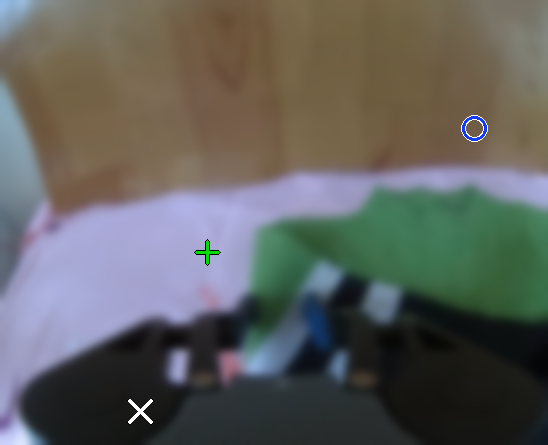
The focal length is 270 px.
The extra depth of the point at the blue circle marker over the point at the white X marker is 19.6 cm.
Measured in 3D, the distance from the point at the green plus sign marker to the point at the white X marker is 18.0 cm.
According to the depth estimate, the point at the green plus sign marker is 21.9 cm from the camera.
